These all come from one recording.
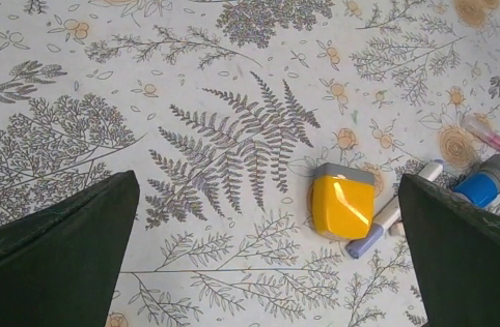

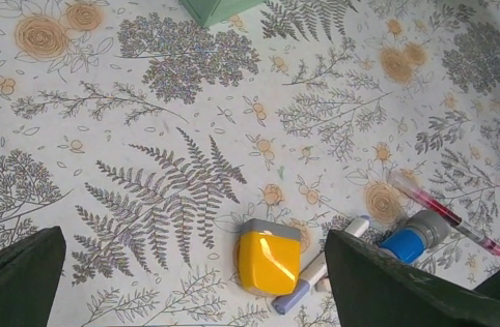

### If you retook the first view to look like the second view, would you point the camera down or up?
up

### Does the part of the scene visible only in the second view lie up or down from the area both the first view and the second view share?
up

